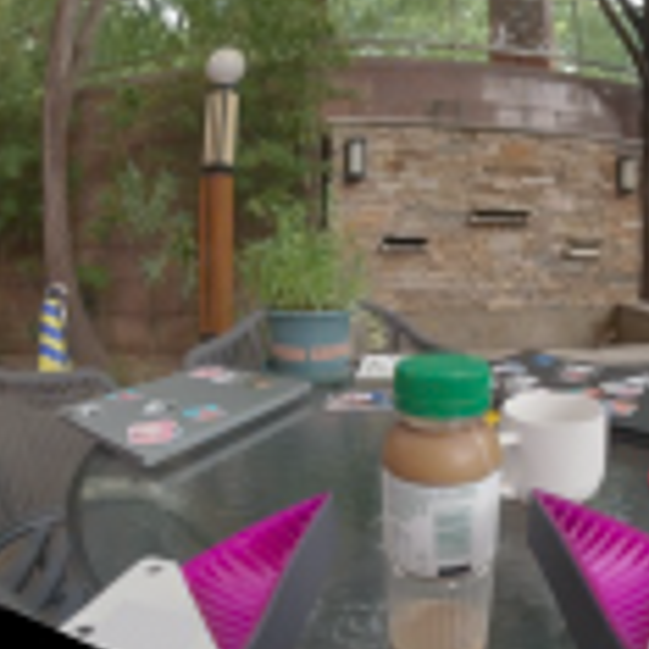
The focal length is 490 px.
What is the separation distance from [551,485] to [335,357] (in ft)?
1.299

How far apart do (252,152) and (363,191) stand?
95.1cm

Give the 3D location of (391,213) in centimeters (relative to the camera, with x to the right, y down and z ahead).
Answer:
(43.7, -75.5, 322.9)

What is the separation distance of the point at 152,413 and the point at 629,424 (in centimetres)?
53.8

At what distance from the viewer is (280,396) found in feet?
1.982

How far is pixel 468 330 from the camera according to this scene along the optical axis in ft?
11.029

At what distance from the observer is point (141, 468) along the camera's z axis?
17.79 inches

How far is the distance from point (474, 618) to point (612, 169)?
390.4 cm

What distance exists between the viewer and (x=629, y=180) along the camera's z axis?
3143 millimetres

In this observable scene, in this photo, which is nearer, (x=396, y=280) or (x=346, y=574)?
(x=346, y=574)

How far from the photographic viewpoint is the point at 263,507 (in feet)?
1.249

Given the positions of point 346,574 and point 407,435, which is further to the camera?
point 346,574

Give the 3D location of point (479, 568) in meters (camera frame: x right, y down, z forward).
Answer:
(0.060, 0.104, 0.178)

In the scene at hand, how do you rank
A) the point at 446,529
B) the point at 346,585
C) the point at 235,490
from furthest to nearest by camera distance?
the point at 235,490
the point at 346,585
the point at 446,529

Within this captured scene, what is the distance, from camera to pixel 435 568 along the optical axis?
0.582 feet

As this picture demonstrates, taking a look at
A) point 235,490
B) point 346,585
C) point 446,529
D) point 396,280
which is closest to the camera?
point 446,529

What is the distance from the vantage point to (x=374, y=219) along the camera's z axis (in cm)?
323.9

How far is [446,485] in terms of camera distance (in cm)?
17.4

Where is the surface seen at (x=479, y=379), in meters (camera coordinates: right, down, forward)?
(0.058, 0.021, 0.176)

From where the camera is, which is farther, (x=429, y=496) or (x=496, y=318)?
(x=496, y=318)

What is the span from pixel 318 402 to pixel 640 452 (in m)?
0.397

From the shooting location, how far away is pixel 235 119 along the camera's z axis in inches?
91.46

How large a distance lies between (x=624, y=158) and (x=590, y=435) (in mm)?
3768
